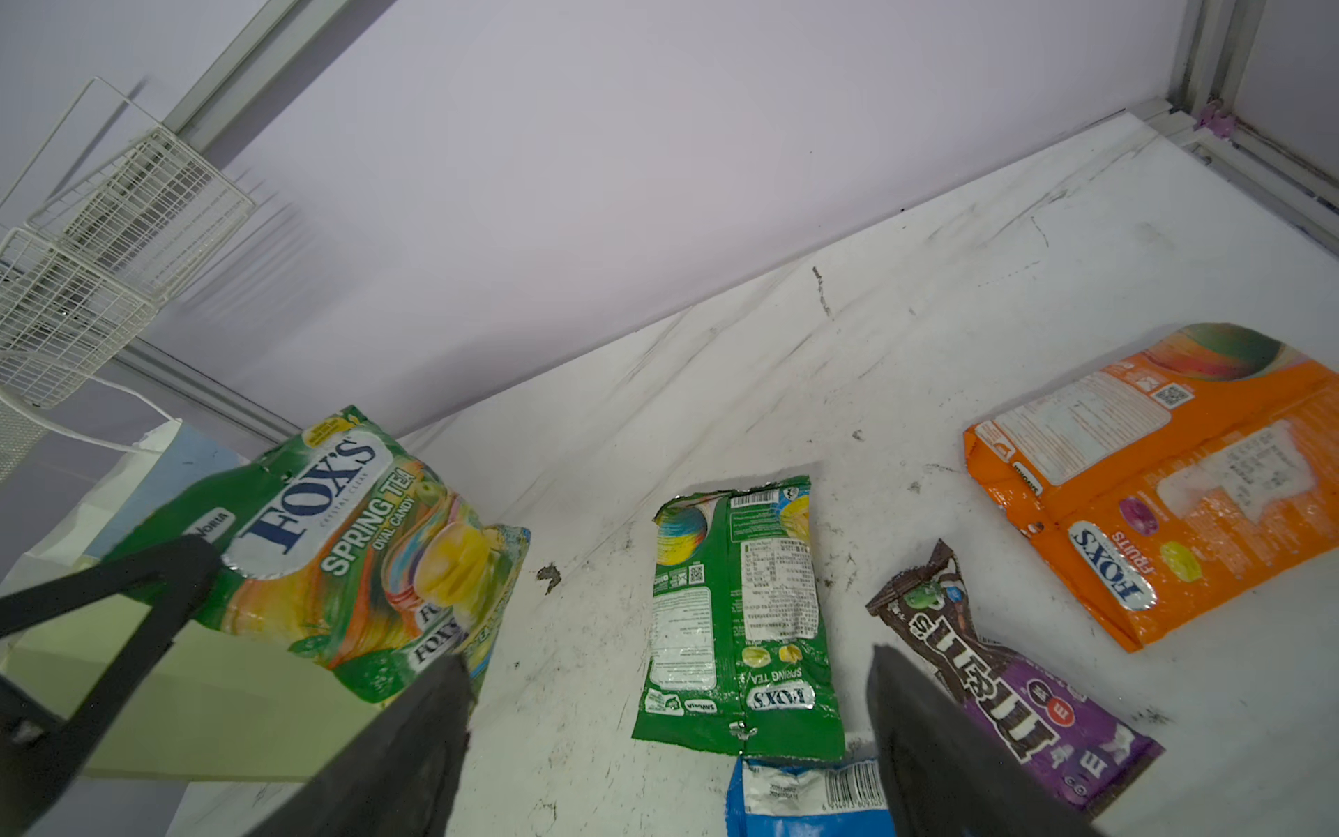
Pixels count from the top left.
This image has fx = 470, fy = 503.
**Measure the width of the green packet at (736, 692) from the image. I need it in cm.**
roughly 11.6cm

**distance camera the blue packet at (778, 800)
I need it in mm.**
roughly 258mm

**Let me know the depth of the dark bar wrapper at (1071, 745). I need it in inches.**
roughly 8.4in

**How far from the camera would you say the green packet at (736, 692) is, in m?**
roughly 0.293m

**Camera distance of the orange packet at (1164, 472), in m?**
roughly 0.235m

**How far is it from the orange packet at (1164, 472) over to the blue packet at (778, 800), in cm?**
roughly 25.6cm

